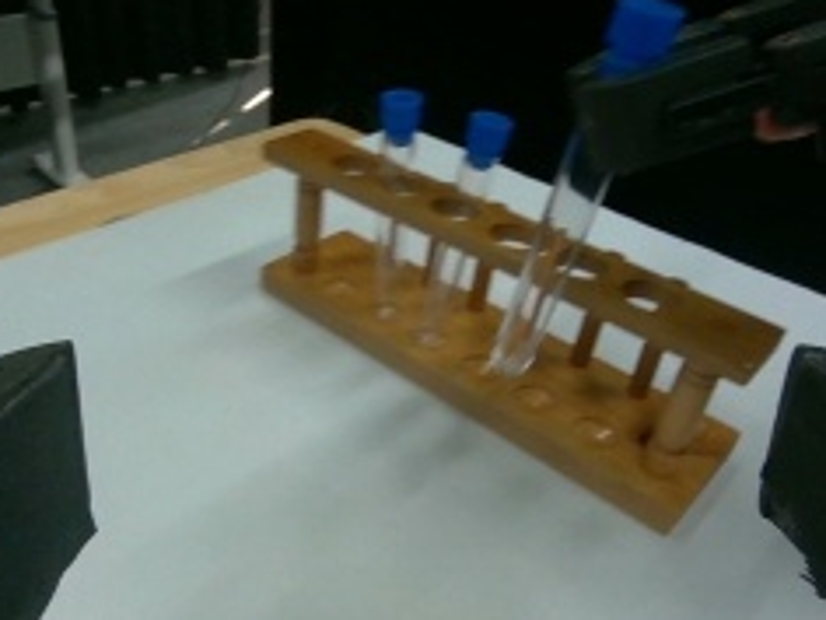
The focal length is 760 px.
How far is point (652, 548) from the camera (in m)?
0.296
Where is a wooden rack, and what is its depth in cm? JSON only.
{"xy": [628, 436], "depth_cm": 32.4}
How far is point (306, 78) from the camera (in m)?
1.486
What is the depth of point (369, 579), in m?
0.275
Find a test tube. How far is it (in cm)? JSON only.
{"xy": [645, 15], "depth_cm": 18.6}
